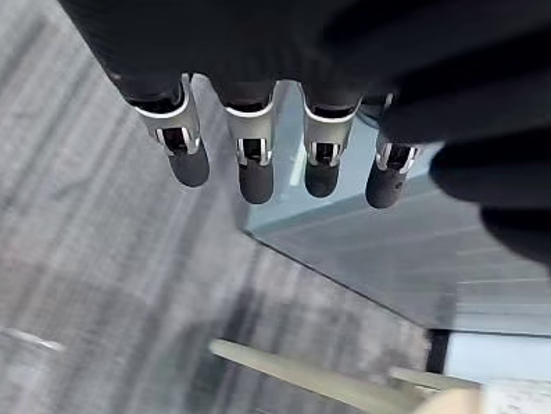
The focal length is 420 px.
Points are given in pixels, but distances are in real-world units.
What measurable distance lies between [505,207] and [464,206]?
45.7cm

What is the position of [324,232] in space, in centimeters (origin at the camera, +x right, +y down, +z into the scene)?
(8.5, 4.6, 72.7)

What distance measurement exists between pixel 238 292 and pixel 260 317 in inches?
2.34

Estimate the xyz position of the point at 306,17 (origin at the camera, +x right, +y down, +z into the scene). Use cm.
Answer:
(0.5, -2.8, 6.5)

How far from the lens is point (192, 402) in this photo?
25.20 inches

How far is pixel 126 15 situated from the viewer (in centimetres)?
7.8

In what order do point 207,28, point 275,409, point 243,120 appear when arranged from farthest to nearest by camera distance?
point 275,409 > point 243,120 > point 207,28

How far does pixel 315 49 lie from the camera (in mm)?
71

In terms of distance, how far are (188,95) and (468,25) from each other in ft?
0.297

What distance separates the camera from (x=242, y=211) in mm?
723

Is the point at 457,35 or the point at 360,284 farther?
the point at 360,284

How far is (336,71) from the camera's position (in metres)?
0.072

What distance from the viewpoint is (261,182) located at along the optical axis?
0.187 meters

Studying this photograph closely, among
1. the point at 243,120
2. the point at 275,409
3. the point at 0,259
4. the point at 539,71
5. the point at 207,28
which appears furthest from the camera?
the point at 275,409

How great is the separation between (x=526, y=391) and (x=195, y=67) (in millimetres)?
331

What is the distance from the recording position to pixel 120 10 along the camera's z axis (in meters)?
0.076

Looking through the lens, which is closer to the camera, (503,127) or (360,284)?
(503,127)

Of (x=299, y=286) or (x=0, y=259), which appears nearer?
(x=0, y=259)

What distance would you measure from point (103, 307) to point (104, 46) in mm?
583

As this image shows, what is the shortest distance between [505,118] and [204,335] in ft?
2.166

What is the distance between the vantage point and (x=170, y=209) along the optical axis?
67.0 centimetres

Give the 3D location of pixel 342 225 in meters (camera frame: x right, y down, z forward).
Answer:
(0.110, 0.032, 0.683)

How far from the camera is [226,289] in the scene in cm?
69.3
